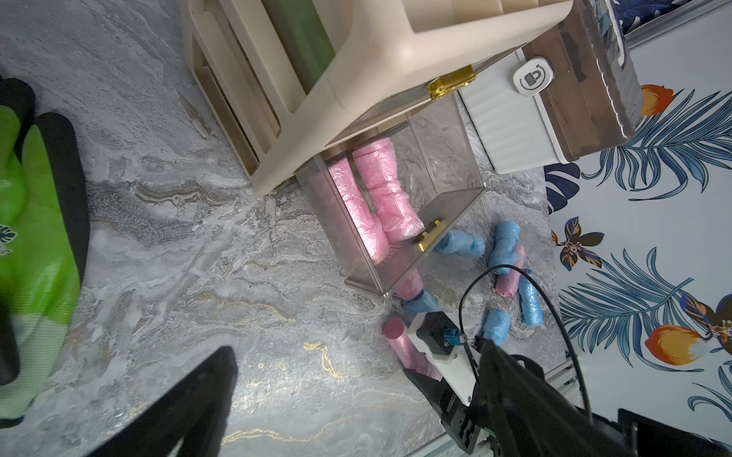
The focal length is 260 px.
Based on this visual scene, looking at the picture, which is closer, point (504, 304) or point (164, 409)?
point (164, 409)

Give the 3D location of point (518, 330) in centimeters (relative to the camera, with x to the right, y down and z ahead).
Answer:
(34.2, 23.1, 55.1)

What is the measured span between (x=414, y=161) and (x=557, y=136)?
10.23 inches

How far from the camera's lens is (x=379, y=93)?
0.11m

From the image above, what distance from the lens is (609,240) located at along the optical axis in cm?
64.8

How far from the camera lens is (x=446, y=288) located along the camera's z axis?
0.44 meters

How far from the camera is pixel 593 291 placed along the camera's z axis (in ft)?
2.20

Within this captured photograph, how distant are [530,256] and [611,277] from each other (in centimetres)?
22.9

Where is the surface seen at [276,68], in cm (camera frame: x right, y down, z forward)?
(-4.9, -8.2, 15.1)

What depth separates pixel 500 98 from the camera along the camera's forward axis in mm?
474

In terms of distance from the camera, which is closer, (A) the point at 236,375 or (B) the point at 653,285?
(A) the point at 236,375

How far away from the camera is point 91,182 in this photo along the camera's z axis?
22.8 cm

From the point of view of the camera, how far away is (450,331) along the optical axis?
11.53 inches

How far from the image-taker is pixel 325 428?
313mm

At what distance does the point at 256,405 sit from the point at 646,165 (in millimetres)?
902

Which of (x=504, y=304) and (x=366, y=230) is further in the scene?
(x=504, y=304)

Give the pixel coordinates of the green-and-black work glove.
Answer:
[35, 253]

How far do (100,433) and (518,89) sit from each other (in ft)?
2.15
